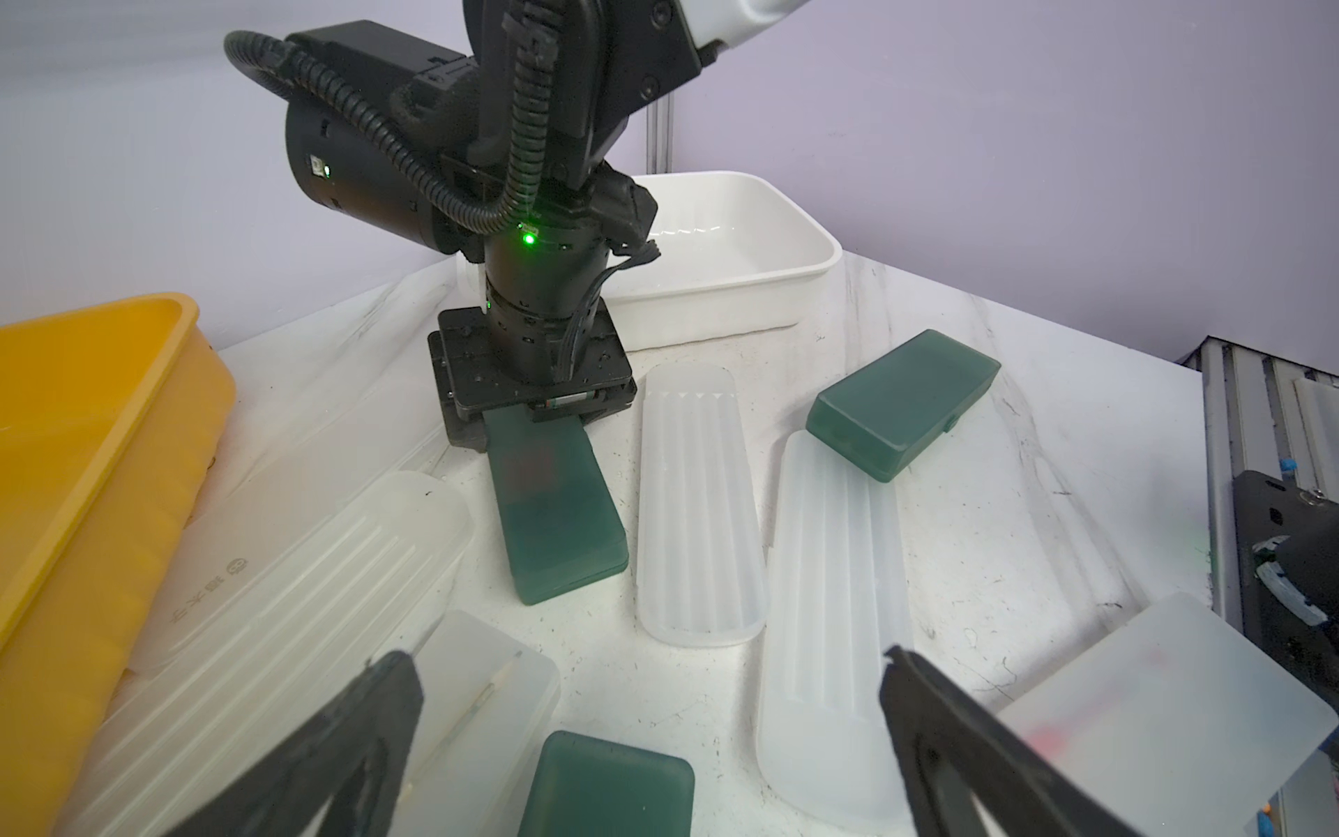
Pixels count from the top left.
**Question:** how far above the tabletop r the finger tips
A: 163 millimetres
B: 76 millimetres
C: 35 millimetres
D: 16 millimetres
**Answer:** A: 163 millimetres

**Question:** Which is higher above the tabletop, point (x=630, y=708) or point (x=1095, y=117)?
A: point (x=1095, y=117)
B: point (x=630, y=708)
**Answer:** A: point (x=1095, y=117)

